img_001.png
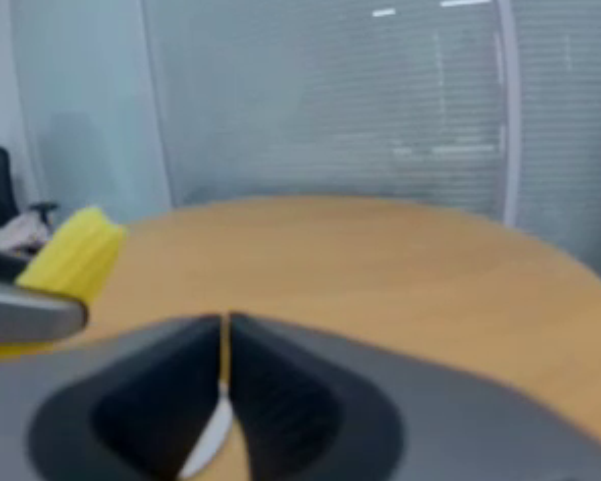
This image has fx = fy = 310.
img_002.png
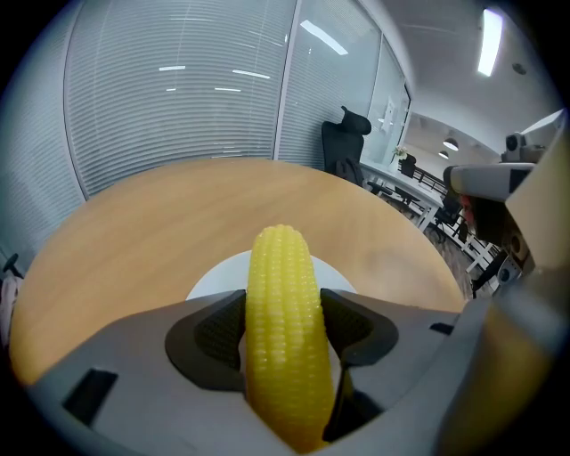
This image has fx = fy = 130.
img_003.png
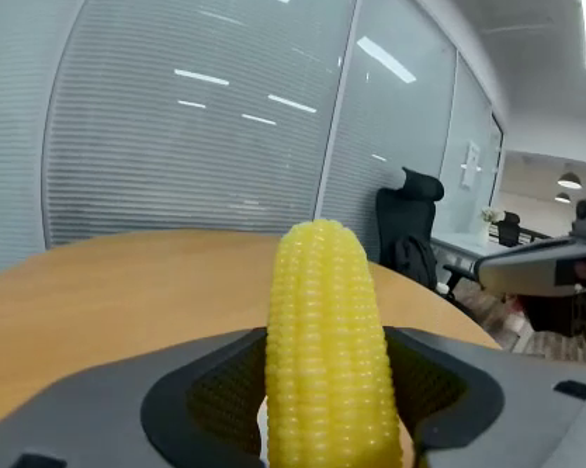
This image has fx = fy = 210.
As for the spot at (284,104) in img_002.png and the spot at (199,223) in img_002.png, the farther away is the spot at (284,104) in img_002.png.
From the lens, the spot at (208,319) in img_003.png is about 30.6 cm away.
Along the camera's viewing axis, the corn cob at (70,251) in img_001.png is 16.1 cm out.
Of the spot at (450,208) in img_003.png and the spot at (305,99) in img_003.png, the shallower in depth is the spot at (305,99) in img_003.png.
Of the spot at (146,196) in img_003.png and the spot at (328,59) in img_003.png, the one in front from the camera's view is the spot at (146,196) in img_003.png.
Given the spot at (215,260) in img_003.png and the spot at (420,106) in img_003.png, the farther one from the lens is the spot at (420,106) in img_003.png.
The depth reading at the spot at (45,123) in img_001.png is 113.5 cm.
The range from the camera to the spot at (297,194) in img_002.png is 29.6 cm.
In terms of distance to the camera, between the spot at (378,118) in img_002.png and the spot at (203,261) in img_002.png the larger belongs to the spot at (378,118) in img_002.png.
